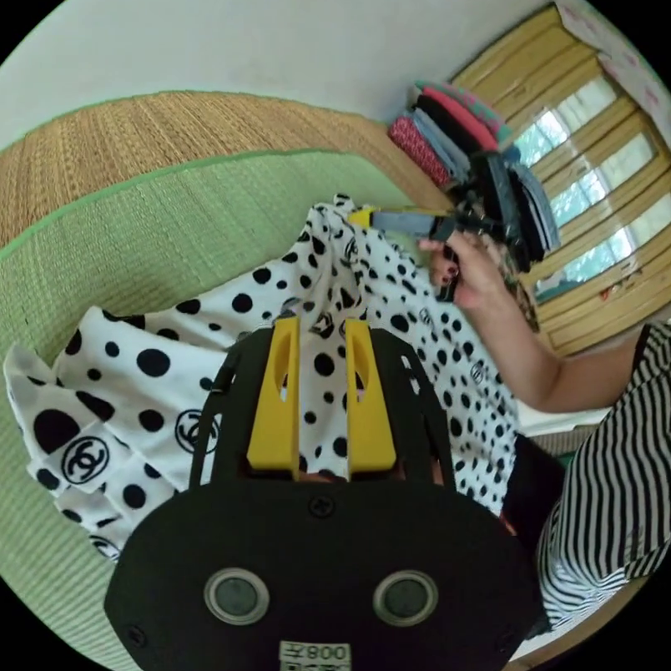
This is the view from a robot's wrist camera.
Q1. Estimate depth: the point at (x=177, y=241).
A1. 17.2cm

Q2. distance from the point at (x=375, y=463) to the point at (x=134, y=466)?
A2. 14.7cm

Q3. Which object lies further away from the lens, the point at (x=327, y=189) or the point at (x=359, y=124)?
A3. the point at (x=359, y=124)

